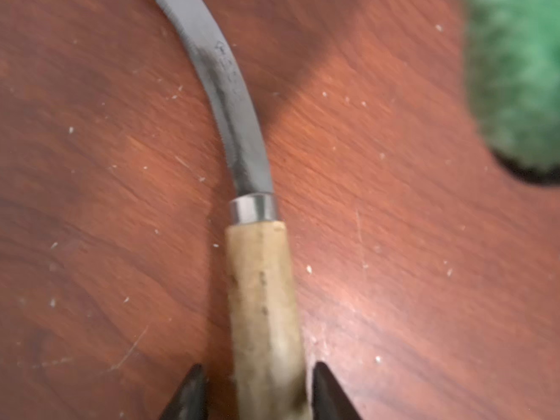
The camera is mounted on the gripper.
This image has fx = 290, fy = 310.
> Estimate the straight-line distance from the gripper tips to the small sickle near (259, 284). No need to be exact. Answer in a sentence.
The distance from the fingertips to the small sickle near (259, 284) is 3 cm.
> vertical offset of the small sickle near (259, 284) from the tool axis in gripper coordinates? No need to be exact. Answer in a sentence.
For the arm to point straight at the small sickle near (259, 284), its up/down shift in the gripper's frame is 3 cm up.
